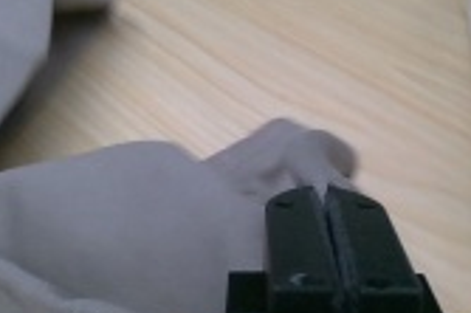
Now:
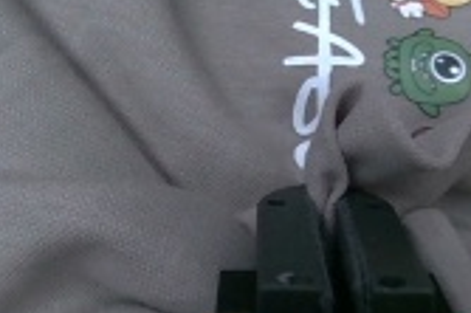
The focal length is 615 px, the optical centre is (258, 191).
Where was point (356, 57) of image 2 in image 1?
out of view
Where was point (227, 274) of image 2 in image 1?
on the gripper
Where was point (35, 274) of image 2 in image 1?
out of view
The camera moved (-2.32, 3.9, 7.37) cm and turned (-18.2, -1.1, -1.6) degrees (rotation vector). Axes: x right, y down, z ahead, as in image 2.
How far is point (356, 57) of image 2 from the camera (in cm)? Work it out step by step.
In image 1: out of view, so can't triangulate
Estimated depth ≈ 11.0 cm
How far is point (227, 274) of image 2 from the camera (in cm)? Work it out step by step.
In image 1: it moves with the camera, so can't triangulate
Estimated depth ≈ 8.8 cm
